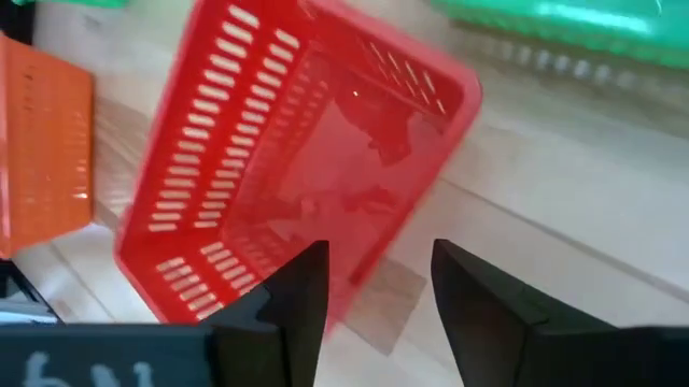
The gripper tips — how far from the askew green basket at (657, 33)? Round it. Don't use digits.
Eleven centimetres
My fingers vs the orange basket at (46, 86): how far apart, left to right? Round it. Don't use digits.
Twenty-four centimetres left
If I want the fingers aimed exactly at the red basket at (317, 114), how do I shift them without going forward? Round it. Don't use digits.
Three centimetres left and three centimetres up
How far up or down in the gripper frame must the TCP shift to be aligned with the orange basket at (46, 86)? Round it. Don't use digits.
Four centimetres up
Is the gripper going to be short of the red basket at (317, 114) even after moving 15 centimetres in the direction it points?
No
